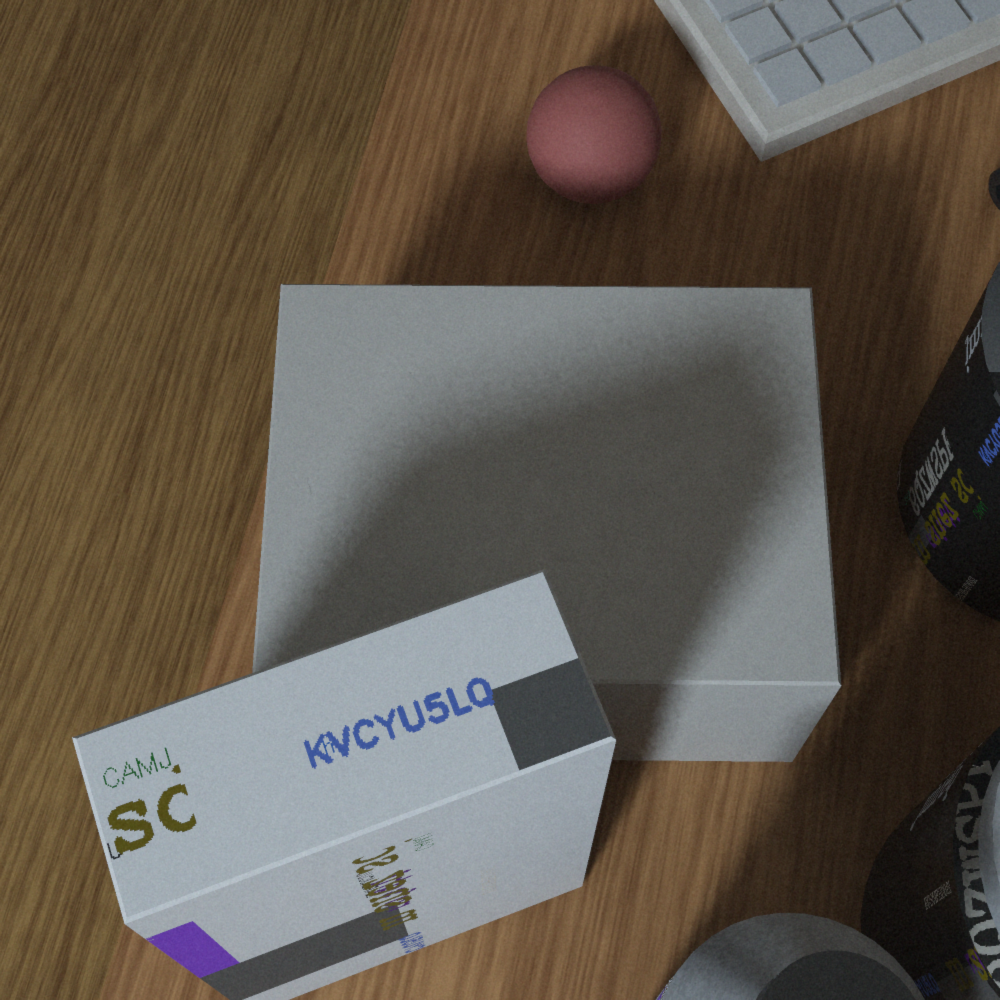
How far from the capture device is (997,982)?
0.335 metres

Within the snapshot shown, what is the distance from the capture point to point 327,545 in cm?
40.6

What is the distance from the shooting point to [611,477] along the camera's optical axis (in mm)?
413

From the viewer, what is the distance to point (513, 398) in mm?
422

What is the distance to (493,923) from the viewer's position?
0.444 metres

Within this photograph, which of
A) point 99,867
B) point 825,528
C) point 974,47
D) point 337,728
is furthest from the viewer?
point 99,867

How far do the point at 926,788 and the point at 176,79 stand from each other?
1015 mm

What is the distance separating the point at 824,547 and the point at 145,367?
2.864 feet

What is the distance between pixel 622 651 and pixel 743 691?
0.031 meters

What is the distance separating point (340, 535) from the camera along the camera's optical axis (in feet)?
1.336

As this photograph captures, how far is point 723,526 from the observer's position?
0.408 m

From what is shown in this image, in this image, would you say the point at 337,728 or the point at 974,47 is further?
the point at 974,47

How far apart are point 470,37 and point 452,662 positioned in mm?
314

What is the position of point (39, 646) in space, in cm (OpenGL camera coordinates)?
(-31.4, -10.0, -111.7)

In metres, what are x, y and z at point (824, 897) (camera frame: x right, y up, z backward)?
(0.088, -0.108, -0.446)

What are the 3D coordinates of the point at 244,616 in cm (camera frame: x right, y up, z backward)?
(-7.5, -3.4, -47.9)

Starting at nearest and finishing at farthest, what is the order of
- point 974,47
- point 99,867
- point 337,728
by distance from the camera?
1. point 337,728
2. point 974,47
3. point 99,867

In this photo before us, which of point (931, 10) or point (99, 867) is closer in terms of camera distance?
point (931, 10)

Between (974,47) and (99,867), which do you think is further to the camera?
(99,867)

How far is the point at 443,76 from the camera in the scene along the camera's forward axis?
0.554m

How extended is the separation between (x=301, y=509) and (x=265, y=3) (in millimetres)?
1018

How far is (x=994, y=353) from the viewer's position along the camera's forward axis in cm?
39.6

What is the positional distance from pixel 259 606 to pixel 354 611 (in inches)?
0.92
